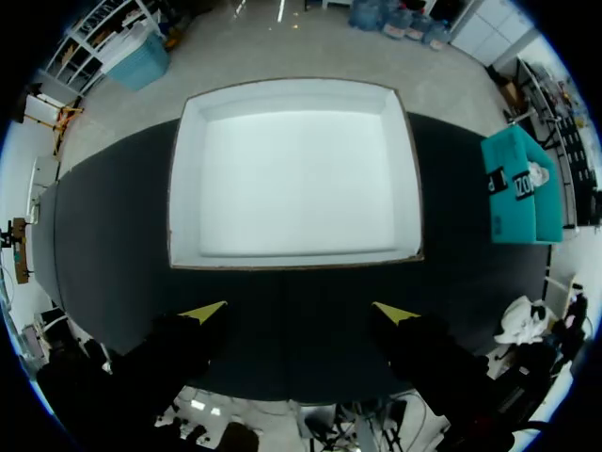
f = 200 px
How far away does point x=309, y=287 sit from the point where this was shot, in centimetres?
Roughly 35.0 cm from the viewpoint.
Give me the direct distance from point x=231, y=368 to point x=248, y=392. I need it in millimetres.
The distance is about 83 mm.
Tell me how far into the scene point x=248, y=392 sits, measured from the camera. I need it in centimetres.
The camera is 35.1 cm from point x=248, y=392.
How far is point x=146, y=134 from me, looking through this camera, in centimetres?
35.3 cm, roughly.
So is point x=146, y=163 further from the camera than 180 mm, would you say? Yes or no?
Yes
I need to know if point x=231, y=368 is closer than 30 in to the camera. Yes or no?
Yes
